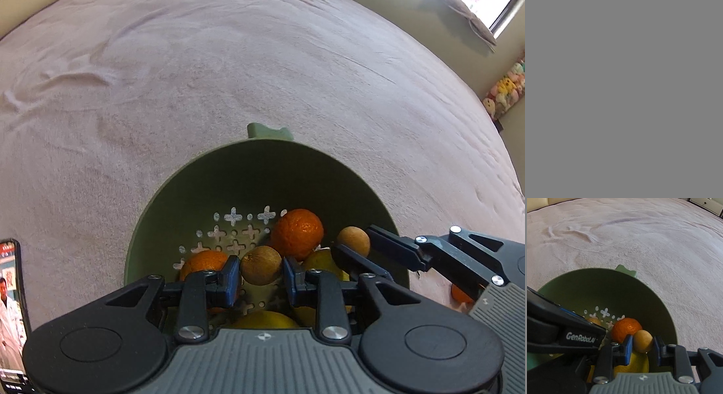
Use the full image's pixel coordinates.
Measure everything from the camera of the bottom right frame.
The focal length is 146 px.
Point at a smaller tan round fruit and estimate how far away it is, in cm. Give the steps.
Location: (643, 341)
Edges: (643, 330), (643, 353)
Size in pixels = 353 - 330 = 23 px
Physical size: about 2.4 cm
Distance = focal length * physical size / size in pixels = 146 * 2.4 / 23 = 15.2 cm
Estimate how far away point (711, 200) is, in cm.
128.6
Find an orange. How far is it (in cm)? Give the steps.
Location: (625, 329)
Edges: (611, 337), (637, 320)
Size in pixels = sqrt((637 - 611)^2 + (337 - 320)^2) = 31 px
Physical size: about 4.4 cm
Distance = focal length * physical size / size in pixels = 146 * 4.4 / 31 = 20.7 cm
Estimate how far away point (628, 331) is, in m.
0.193
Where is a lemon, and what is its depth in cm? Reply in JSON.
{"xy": [634, 364], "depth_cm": 14.1}
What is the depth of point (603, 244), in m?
0.372
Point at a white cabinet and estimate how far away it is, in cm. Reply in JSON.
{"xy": [707, 203], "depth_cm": 132.6}
